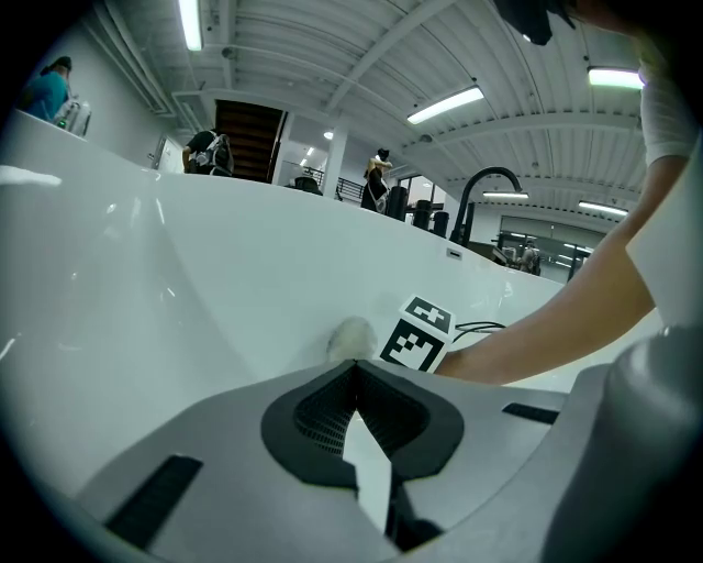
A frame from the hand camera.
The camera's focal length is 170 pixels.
Looking through the camera, pixel (398, 301) is about 39.8 cm away.
From the look of it, pixel (481, 247) is 127.0 cm from the camera.
Along the depth axis, pixel (382, 145) lies beyond pixel (355, 263) by 248.8 cm.
Straight-line distance, pixel (481, 247) to pixel (355, 263): 150.2 cm.
